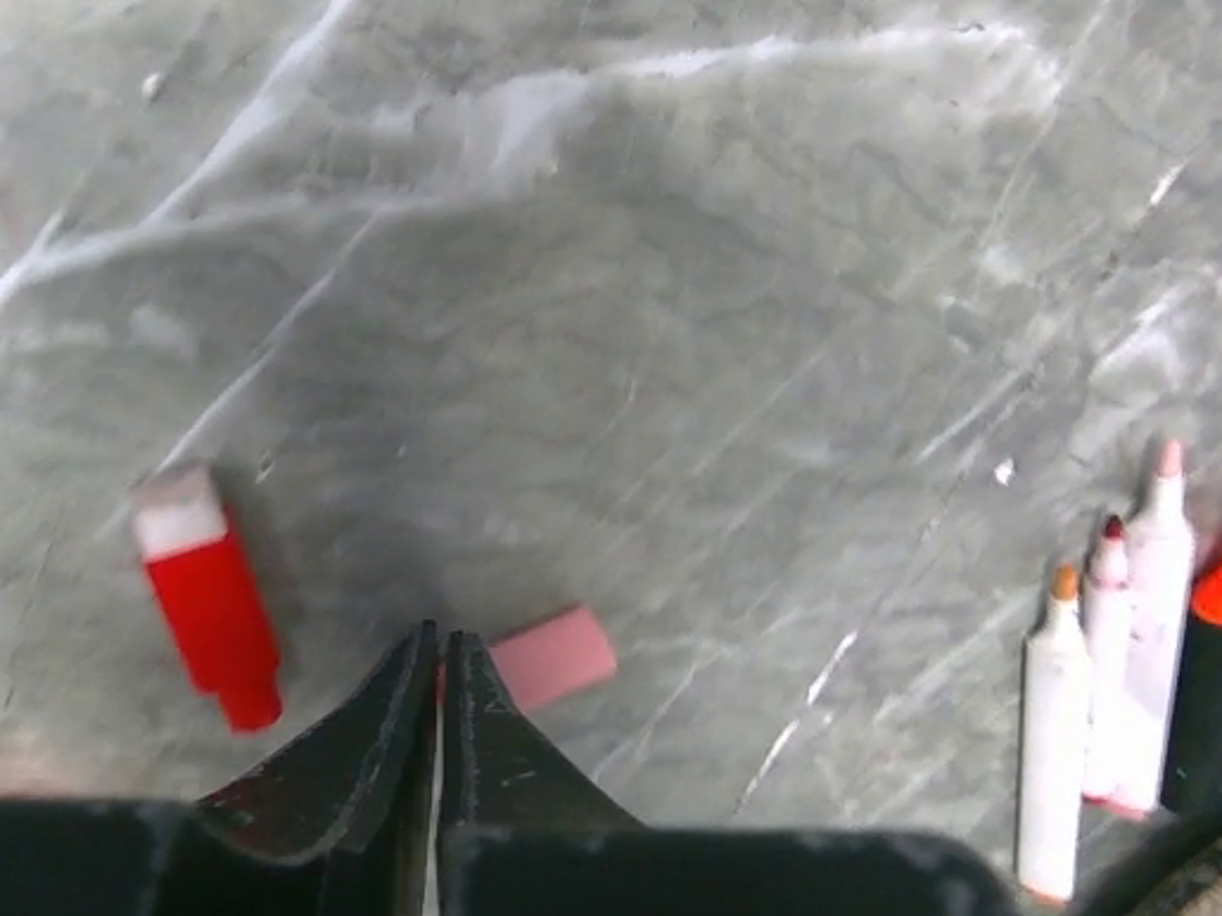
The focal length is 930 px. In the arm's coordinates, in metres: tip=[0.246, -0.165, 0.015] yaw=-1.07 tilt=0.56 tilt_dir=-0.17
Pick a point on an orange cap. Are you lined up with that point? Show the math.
Orange cap: pixel (1220, 592)
Where the gripper would land: (430, 628)
Offset right in the picture ~ 0.184 m
Offset up in the picture ~ -0.021 m, after correcting for the viewing angle (in raw pixels, the point is above the landing spot)
Picture right, in the arm's axes = (cos(yaw), sin(yaw)) = (cos(-1.07), sin(-1.07)) = (0.480, -0.877)
Picture up, in the arm's axes = (-sin(yaw), cos(yaw)) = (0.877, 0.480)
Move = offset right * picture right + offset up * picture up = 0.184 * (0.480, -0.877) + (-0.021) * (0.877, 0.480) = (0.070, -0.171) m
Target = tip + move = (0.246, -0.165) + (0.070, -0.171) = (0.316, -0.336) m
Distance to move = sqrt(0.070**2 + (-0.171)**2) = 0.185 m
Lined up (within 0.02 m)? 0.185 >= 0.02, so no
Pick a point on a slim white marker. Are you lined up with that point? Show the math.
Slim white marker: pixel (1057, 677)
Where the gripper would land: (430, 628)
Offset right in the picture ~ 0.141 m
Offset up in the picture ~ -0.035 m
Picture right, in the arm's axes = (cos(yaw), sin(yaw)) = (cos(-1.07), sin(-1.07)) = (0.480, -0.877)
Picture up, in the arm's axes = (-sin(yaw), cos(yaw)) = (0.877, 0.480)
Move = offset right * picture right + offset up * picture up = 0.141 * (0.480, -0.877) + (-0.035) * (0.877, 0.480) = (0.037, -0.140) m
Target = tip + move = (0.246, -0.165) + (0.037, -0.140) = (0.283, -0.305) m
Distance to move = sqrt(0.037**2 + (-0.140)**2) = 0.145 m
Lined up (within 0.02 m)? 0.145 >= 0.02, so no
